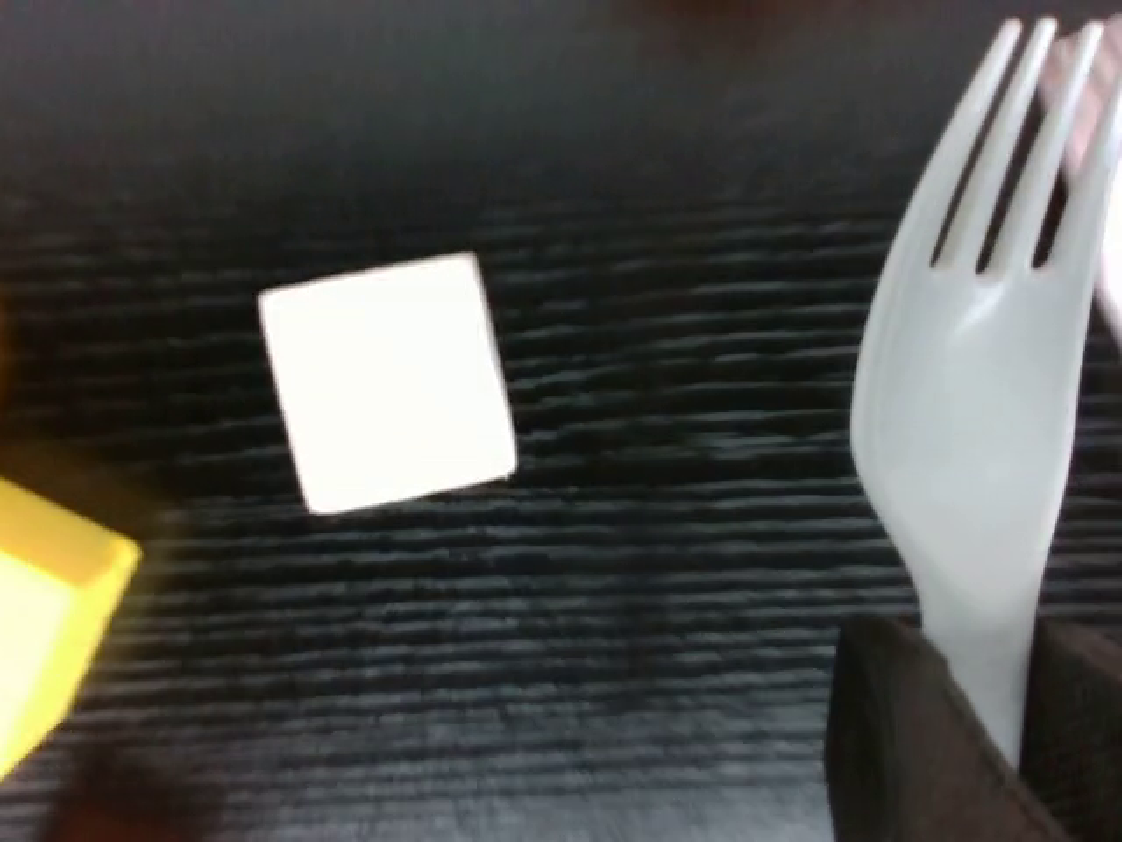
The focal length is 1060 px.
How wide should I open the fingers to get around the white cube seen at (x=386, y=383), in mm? 37 millimeters.
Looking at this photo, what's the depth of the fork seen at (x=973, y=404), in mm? 121 millimeters.
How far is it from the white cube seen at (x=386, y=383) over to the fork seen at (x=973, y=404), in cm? 9.4 centimeters.
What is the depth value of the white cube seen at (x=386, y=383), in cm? 17.6 centimeters.
